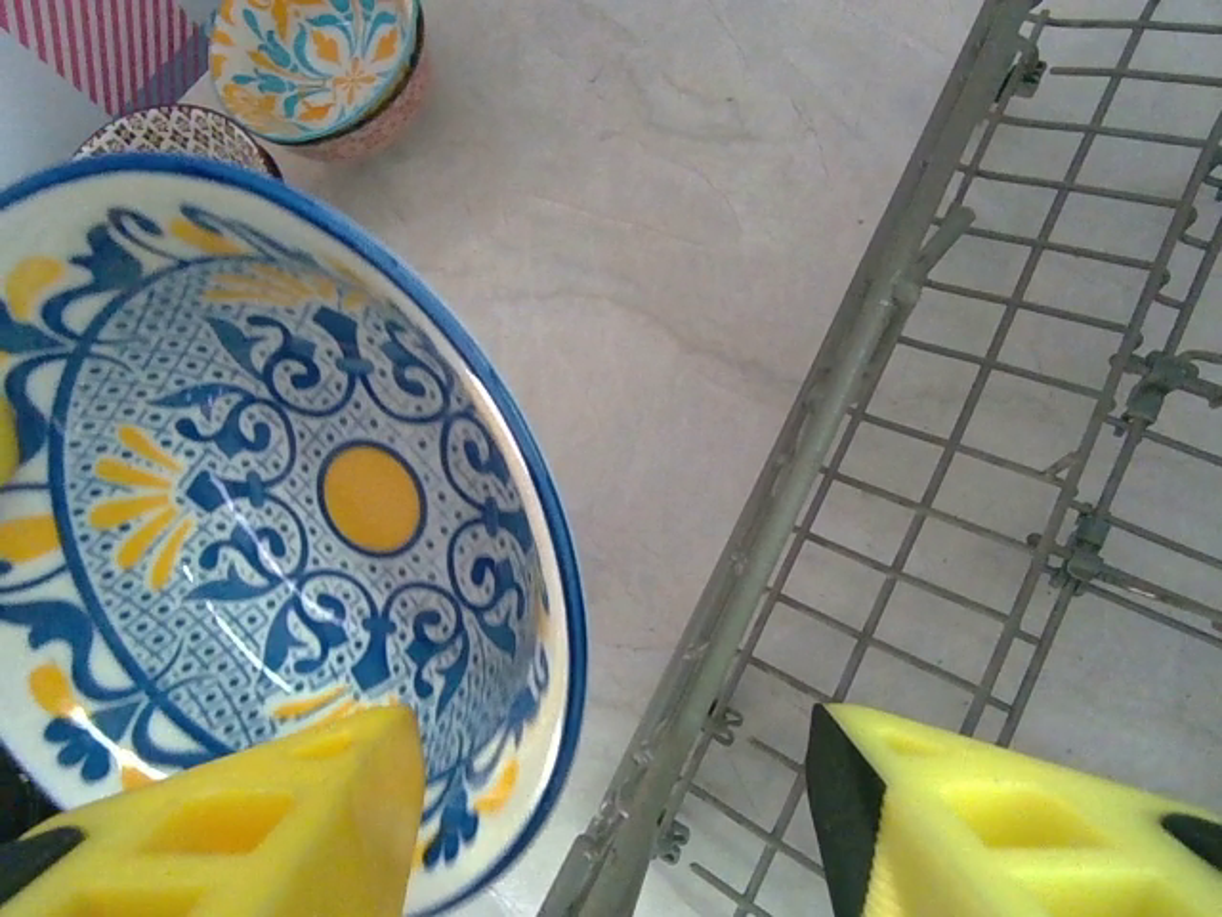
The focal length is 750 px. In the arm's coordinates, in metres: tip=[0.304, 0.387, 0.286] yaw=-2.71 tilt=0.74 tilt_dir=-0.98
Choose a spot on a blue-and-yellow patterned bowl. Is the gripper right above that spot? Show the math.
Blue-and-yellow patterned bowl: at (281, 516)
Going straight down, the gripper lands at: (660, 713)
Gap right in the picture: about -0.073 m
Gap up in the picture: about 0.039 m
Picture right, in the arm's axes = (cos(yaw), sin(yaw)) = (cos(-2.71), sin(-2.71)) = (-0.908, -0.418)
Picture up, in the arm's axes = (-sin(yaw), cos(yaw)) = (0.418, -0.908)
Move = gap right * picture right + gap up * picture up = -0.073 * (-0.908, -0.418) + 0.039 * (0.418, -0.908) = (0.083, -0.005) m
Goal = tip + move = (0.304, 0.387) + (0.083, -0.005) = (0.387, 0.382) m
Distance to move = sqrt(0.083^2 + (-0.005)^2) = 0.083 m
Lined up (within 0.02 m)? 0.083 >= 0.02, so no
